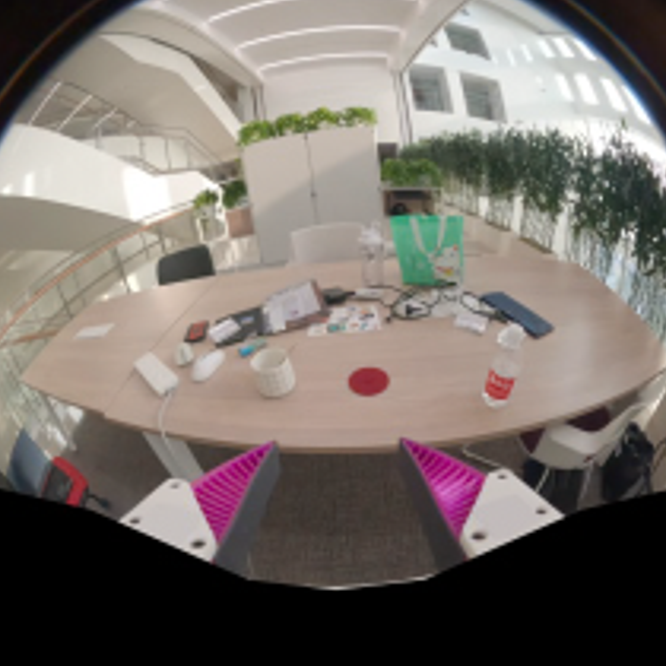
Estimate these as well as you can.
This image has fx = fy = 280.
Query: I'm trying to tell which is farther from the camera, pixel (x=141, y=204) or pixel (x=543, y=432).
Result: Pixel (x=141, y=204).
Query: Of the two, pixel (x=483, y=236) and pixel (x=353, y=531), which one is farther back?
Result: Pixel (x=483, y=236).
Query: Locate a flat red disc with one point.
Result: (x=369, y=382)
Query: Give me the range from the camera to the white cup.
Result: 55.1 cm.
